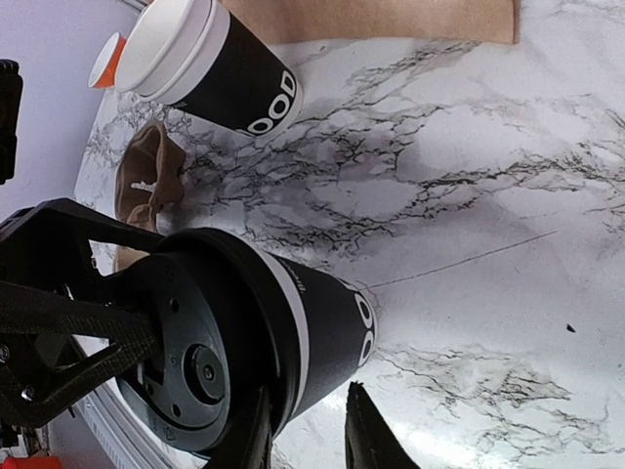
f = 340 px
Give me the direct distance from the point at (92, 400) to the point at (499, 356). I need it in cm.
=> roughly 55.1 cm
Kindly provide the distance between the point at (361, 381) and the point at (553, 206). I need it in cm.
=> roughly 14.9 cm
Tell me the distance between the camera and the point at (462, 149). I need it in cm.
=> roughly 17.8 cm
